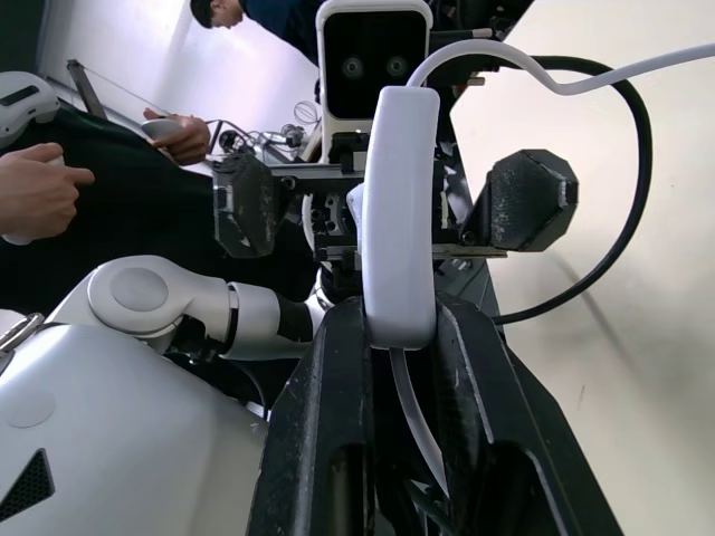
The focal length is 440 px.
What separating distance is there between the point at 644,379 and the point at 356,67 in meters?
0.21

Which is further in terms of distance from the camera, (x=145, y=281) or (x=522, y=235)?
(x=145, y=281)

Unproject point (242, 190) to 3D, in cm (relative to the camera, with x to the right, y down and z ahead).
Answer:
(-3.5, -2.5, 14.2)

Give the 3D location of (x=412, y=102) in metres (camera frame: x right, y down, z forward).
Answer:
(0.013, -0.034, 0.091)

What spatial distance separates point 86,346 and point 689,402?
0.30 metres

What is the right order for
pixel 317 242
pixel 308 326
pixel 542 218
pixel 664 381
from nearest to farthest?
pixel 542 218 < pixel 317 242 < pixel 664 381 < pixel 308 326

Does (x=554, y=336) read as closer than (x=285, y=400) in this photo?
No

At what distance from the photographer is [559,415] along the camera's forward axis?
0.06m

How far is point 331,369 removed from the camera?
0.07 m

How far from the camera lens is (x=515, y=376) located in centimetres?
6.6

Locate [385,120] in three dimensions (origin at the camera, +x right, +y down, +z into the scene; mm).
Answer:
(7, -31, 92)

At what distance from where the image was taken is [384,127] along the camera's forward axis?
0.301 feet

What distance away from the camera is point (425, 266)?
0.08 meters

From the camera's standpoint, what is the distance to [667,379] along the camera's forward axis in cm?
21.6

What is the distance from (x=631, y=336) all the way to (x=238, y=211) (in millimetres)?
223

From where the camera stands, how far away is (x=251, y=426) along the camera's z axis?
0.877ft

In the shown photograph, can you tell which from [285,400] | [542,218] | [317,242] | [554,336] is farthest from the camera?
[554,336]

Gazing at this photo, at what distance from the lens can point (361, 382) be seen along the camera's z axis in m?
0.06

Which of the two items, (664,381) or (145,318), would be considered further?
(145,318)

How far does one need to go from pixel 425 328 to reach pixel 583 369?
22.3 centimetres

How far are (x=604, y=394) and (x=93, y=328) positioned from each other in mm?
293

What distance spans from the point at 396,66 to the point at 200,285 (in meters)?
0.23

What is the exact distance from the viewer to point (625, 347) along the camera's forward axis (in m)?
0.24
